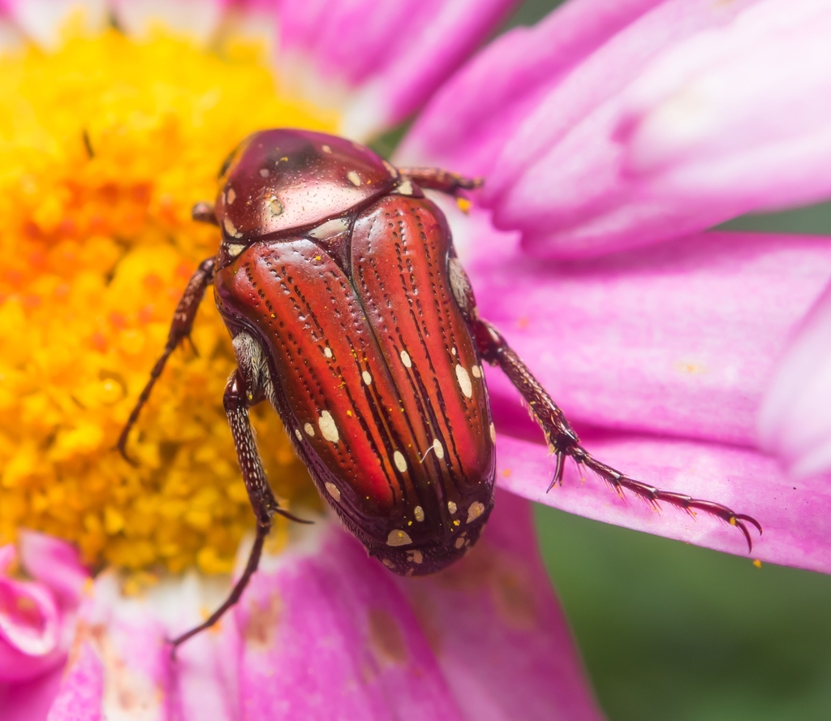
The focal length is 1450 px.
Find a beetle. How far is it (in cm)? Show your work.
Pixel: (368, 348)
Edges: (238, 148), (477, 538)
Size in the image = √((477 - 238)² + (538 - 148)²) = 457 px
Actual size ≈ 1.2 cm
Depth = focal length × actual size / size in the image = 1450 × 1.2 / 457 = 3.8 cm
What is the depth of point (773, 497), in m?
0.037
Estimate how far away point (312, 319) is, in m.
0.038
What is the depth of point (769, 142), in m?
0.034
